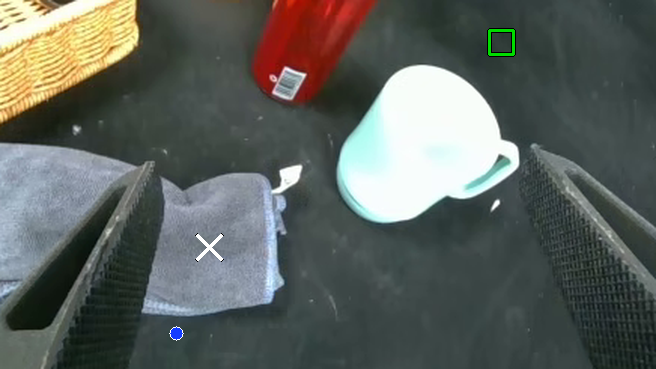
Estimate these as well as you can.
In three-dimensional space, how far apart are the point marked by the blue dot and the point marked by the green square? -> Best guess: 16.2 inches.
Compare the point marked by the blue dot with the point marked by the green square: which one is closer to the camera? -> Looks like the point marked by the blue dot.
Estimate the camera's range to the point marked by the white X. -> Close to 10.1 inches.
